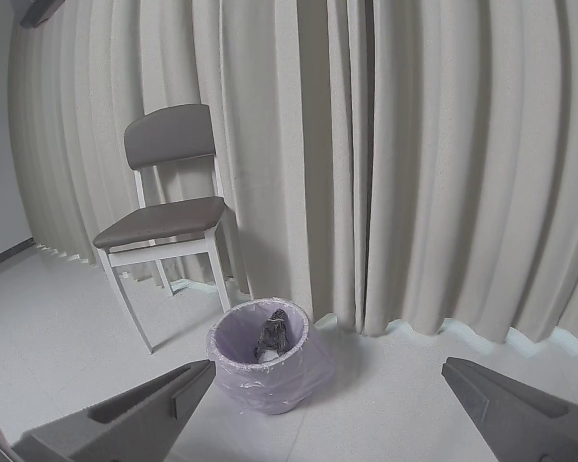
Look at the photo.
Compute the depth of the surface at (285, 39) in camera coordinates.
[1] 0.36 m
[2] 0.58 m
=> [2] 0.58 m
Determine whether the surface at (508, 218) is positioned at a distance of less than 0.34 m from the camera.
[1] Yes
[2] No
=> [2] No
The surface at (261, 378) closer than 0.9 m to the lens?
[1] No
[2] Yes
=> [2] Yes
